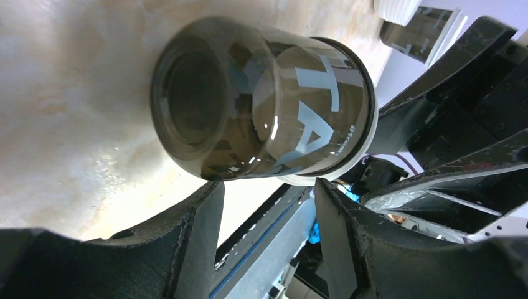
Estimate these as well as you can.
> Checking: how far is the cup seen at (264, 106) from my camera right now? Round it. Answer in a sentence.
It's 10 centimeters away.
